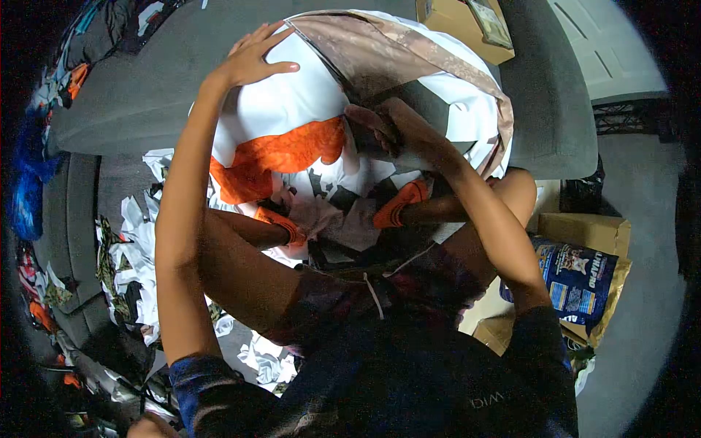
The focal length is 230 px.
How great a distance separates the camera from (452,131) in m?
0.343

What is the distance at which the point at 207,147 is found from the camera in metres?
0.227

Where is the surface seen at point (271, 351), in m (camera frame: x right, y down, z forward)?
(-0.315, 0.508, 0.747)

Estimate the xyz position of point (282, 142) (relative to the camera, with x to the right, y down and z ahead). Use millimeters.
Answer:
(-136, -163, 417)

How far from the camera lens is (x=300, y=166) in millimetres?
597

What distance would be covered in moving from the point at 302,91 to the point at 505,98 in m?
0.360

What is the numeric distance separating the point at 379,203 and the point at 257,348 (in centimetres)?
72.1

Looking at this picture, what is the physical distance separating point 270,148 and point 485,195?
1.429ft

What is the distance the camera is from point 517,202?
38.2 cm

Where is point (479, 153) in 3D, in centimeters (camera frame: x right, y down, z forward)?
(24.8, -13.5, 36.5)

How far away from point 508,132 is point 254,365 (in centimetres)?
110.2

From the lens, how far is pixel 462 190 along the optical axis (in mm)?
268

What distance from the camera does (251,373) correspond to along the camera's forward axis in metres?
0.785

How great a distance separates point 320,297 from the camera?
1.256 feet

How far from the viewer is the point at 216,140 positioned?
37.1cm

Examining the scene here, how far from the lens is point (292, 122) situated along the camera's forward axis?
13.01 inches
